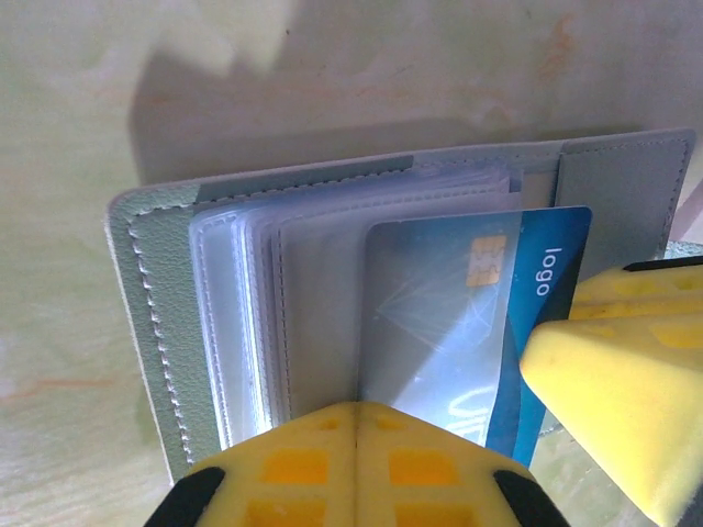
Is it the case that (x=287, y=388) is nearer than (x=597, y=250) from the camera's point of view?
Yes

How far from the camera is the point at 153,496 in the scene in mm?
92

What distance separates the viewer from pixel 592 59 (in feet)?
0.36

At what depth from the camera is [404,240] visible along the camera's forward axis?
84 millimetres

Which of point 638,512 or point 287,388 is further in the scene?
point 638,512

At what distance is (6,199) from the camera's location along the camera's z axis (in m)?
0.06

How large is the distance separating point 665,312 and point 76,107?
4.80 inches

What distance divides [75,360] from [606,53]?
0.14m

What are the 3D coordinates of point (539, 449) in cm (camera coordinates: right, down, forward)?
(7.7, 7.6, 17.5)

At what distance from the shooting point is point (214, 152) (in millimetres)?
73

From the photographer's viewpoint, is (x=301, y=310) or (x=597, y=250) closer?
(x=301, y=310)

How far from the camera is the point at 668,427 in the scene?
7.8 centimetres

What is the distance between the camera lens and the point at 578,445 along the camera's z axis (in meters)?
0.20

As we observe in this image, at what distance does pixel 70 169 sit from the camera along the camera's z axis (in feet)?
0.21

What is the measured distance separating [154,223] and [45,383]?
0.114 feet

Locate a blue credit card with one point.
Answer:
[549,275]

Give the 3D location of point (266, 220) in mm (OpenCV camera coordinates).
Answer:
(-14, -7, 72)
